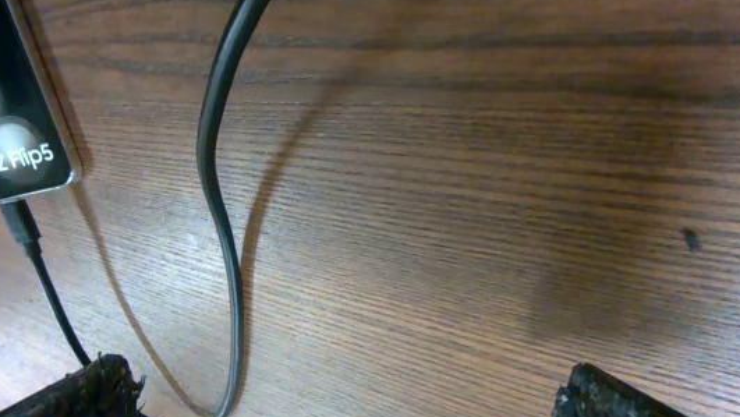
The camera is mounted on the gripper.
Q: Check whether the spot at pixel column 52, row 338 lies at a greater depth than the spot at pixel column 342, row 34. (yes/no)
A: yes
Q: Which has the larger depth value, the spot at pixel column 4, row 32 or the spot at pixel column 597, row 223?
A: the spot at pixel column 4, row 32
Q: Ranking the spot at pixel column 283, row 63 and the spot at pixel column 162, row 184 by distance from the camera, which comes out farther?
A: the spot at pixel column 162, row 184
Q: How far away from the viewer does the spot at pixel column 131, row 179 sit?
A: 0.172 m
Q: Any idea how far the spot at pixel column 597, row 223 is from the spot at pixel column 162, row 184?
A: 0.142 m
